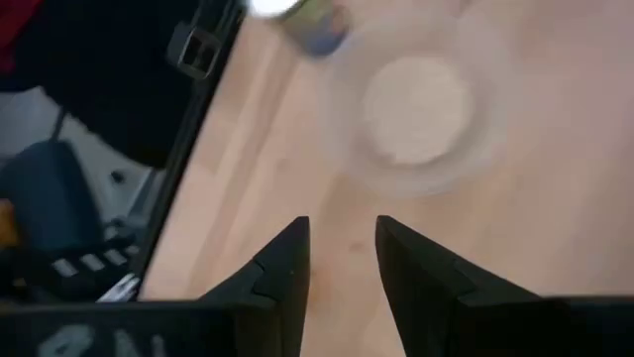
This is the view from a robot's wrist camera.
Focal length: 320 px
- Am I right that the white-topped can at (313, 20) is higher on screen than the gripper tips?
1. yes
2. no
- 1
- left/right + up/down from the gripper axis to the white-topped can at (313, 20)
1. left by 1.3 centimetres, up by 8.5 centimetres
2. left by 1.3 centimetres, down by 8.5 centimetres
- 1
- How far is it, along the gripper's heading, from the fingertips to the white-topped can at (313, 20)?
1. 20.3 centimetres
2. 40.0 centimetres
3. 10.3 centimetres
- 1
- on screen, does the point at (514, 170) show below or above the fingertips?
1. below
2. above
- 2
